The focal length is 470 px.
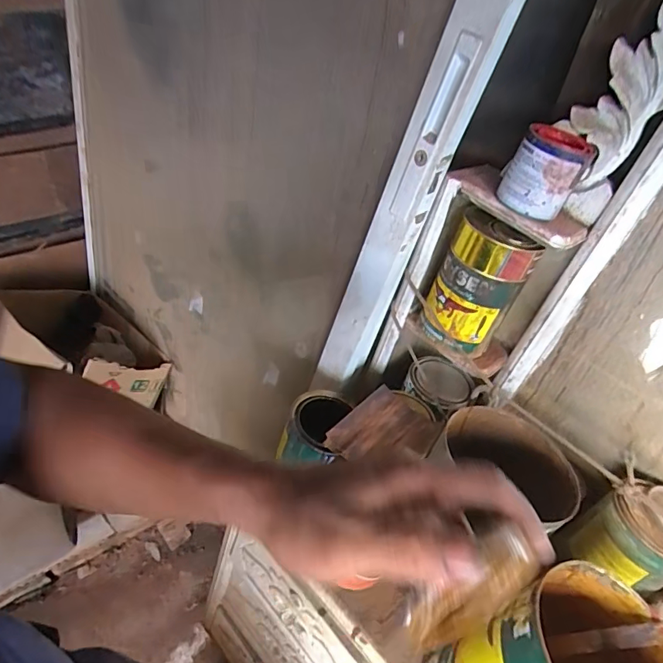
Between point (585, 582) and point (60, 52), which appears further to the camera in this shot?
point (60, 52)

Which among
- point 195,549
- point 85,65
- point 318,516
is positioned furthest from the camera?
point 195,549

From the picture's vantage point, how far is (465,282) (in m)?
0.560

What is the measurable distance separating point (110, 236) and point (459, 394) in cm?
96.1

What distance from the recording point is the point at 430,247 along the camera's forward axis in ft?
1.965

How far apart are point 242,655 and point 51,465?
0.703m

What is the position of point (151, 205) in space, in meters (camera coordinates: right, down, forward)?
(-0.419, -0.294, 1.085)

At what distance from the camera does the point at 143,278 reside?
3.703 feet

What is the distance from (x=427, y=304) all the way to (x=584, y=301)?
7.45 inches

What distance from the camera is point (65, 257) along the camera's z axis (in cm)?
122.8

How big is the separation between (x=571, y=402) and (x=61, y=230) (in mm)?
1231

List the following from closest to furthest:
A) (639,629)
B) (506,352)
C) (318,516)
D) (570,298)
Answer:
(318,516)
(639,629)
(570,298)
(506,352)

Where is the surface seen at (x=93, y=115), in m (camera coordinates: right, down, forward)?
(-0.526, -0.478, 1.027)

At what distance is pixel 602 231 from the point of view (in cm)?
50.2

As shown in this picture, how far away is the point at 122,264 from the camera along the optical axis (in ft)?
3.936

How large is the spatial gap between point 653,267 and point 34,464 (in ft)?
1.973

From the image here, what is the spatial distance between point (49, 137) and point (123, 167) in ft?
0.557

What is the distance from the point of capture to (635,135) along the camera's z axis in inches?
18.21

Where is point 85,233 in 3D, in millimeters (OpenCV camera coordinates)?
(-638, -253, 1207)

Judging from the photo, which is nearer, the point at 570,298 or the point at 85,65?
the point at 570,298

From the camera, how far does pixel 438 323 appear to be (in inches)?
24.35

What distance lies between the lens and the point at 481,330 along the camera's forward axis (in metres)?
0.596

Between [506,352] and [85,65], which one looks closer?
[506,352]
